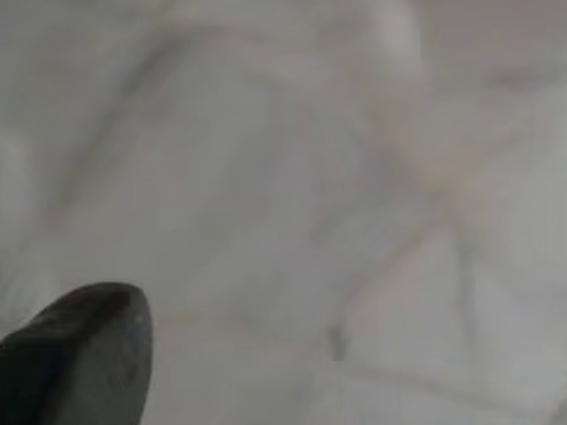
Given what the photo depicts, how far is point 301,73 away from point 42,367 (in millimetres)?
735

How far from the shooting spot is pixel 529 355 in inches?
23.76

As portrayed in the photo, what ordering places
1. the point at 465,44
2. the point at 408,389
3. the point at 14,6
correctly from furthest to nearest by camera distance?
the point at 14,6
the point at 465,44
the point at 408,389

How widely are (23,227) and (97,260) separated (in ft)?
0.332

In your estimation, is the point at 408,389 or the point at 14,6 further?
the point at 14,6

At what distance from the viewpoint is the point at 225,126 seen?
2.574 ft

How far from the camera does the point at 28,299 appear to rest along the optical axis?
77.5cm

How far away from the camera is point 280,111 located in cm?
77.6

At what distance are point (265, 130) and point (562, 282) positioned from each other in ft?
1.131

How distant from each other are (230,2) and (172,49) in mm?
84

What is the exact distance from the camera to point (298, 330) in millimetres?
667

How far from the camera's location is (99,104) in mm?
819

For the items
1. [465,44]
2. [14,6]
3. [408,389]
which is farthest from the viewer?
[14,6]

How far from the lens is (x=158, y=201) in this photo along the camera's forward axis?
2.548ft

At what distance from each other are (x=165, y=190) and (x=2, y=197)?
0.194m

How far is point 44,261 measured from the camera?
78.4cm

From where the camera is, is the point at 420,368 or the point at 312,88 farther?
the point at 312,88

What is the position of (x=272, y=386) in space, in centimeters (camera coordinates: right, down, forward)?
(-1.1, 16.6, 65.6)

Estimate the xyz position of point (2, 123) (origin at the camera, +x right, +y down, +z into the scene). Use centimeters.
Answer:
(-32.4, -10.0, 83.8)

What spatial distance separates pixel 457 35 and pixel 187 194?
13.24 inches

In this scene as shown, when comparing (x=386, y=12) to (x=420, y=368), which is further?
(x=386, y=12)

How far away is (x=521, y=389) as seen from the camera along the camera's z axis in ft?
1.960

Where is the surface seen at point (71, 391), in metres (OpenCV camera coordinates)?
(-0.021, 0.018, 0.068)
